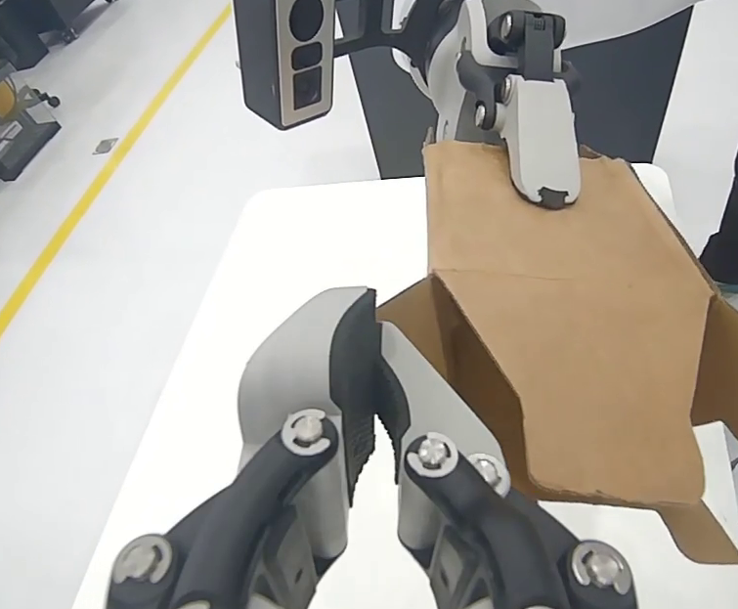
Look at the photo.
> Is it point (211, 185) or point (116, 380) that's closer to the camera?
Point (116, 380).
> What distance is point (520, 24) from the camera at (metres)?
Around 0.17 m.
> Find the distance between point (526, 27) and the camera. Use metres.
Around 0.17 m.
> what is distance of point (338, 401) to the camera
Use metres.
Around 0.10 m.
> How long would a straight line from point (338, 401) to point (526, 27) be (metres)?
Around 0.16 m.
